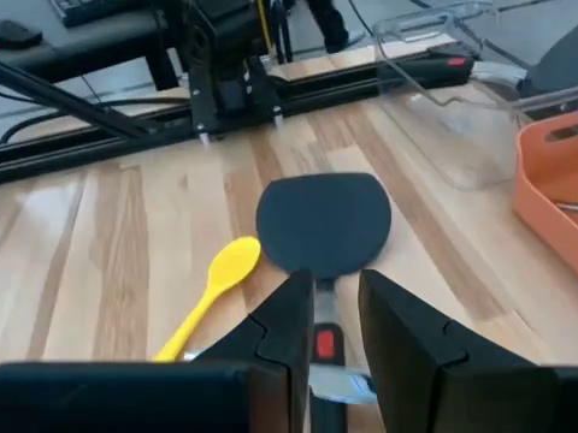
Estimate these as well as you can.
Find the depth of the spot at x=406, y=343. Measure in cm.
7.0 centimeters
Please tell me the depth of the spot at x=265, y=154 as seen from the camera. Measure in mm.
511 millimeters
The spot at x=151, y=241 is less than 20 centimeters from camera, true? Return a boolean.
false
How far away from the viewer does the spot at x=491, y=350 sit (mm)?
62 millimeters
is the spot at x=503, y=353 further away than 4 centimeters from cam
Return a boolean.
true
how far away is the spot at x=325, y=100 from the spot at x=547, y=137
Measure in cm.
29.6 centimeters
